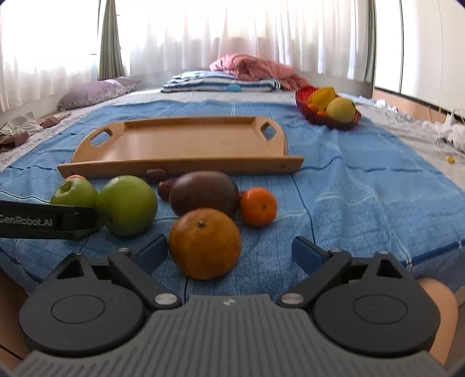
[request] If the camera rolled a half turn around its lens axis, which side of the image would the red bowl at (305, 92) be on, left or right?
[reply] Left.
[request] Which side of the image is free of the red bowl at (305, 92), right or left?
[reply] Left.
